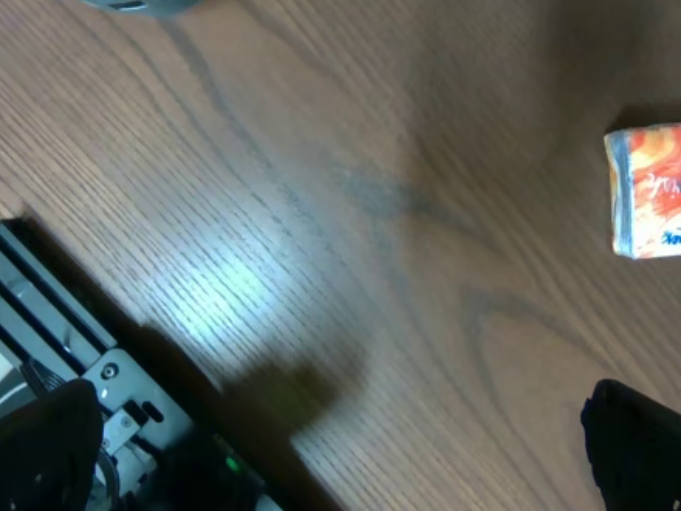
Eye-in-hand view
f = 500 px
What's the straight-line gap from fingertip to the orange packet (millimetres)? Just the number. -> 259
